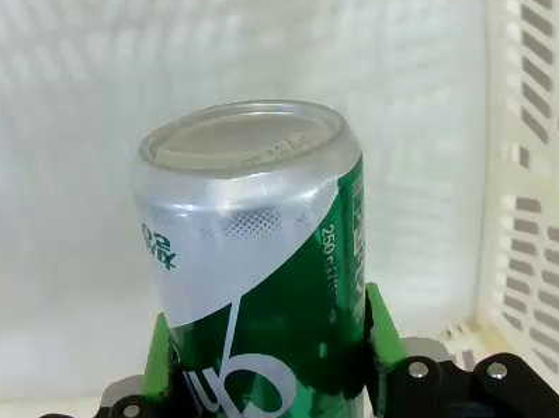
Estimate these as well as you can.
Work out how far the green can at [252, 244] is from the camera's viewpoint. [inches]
~3.8 inches

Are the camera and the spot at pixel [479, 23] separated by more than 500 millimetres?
nope

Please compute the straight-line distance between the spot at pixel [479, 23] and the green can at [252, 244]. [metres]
~0.189 metres

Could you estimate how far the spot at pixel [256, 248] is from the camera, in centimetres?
~9.6 centimetres

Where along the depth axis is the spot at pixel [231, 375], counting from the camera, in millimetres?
~109 millimetres

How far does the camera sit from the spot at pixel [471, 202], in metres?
~0.261 metres

